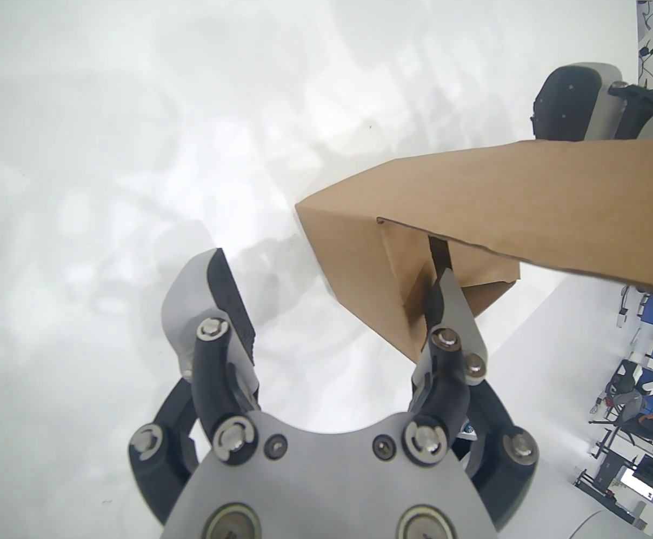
Please report the distance between the lens and the spot at (138, 341). In millimeters, please. A rough figure will do.

I'd estimate 136 millimeters.

Please report the distance between the lens and the spot at (336, 415). In millimeters, please. A rough figure will do.

I'd estimate 223 millimeters.

Please report the distance between the lens and the spot at (519, 455). In millimeters, please. A rough figure will do.

I'd estimate 63 millimeters.

Please report the distance between the lens and the spot at (494, 335). In millimeters, please. A rough figure will do.

I'd estimate 318 millimeters.

Please report the distance between the lens and the spot at (68, 211). In millimeters, please. A rough figure will do.

I'd estimate 108 millimeters.

Please report the distance between the lens and the spot at (331, 243). In millimeters, please. A rough figure will do.

I'd estimate 134 millimeters.

What distance separates the spot at (410, 250) from the camera in millimeters? A rough figure will do.

It's 103 millimeters away.

